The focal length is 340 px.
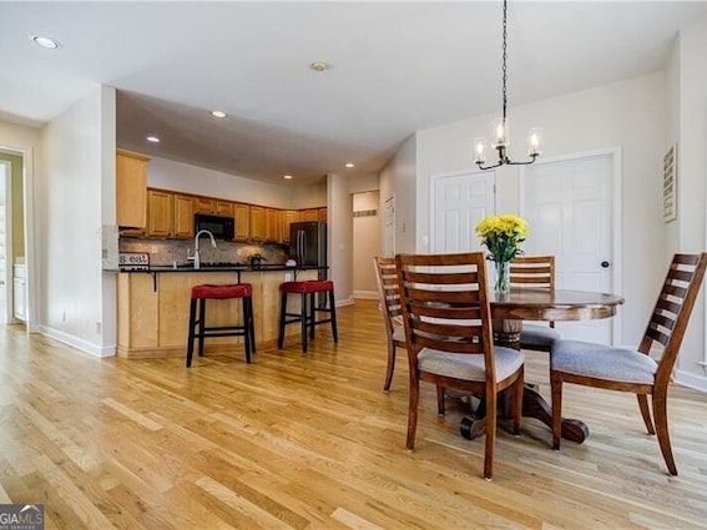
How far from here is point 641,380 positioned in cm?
147

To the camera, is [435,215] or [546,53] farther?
[435,215]

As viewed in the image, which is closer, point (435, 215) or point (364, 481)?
point (364, 481)

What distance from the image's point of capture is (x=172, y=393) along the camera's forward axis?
8.18ft

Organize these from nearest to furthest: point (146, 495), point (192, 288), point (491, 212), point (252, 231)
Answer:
1. point (146, 495)
2. point (192, 288)
3. point (491, 212)
4. point (252, 231)

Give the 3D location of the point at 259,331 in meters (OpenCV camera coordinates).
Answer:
(-0.99, 0.71, 3.69)

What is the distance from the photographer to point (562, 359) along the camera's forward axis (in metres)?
1.65

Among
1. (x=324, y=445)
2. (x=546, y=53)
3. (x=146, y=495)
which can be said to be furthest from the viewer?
(x=546, y=53)

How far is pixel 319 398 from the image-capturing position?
237cm

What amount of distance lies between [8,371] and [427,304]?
3643mm

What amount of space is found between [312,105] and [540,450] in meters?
3.70

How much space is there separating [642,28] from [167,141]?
215 inches

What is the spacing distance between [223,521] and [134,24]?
3.12 metres

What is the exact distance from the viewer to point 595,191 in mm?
3468

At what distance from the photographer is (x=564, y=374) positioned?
1.61 meters

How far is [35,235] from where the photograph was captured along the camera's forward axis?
453cm

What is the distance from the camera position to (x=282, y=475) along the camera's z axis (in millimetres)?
1511

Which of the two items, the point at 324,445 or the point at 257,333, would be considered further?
the point at 257,333

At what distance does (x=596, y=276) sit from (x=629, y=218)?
629mm

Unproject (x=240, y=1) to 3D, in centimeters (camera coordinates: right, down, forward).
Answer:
(-73, -171, 224)

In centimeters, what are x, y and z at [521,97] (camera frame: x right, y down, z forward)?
(182, -180, 361)

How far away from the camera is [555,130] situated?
3.62 metres

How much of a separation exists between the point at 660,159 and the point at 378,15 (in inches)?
113
